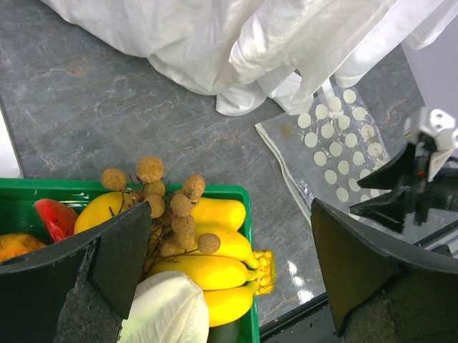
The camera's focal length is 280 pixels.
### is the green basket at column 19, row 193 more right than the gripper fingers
no

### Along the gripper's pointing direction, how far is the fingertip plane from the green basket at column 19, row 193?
Still 97 millimetres.

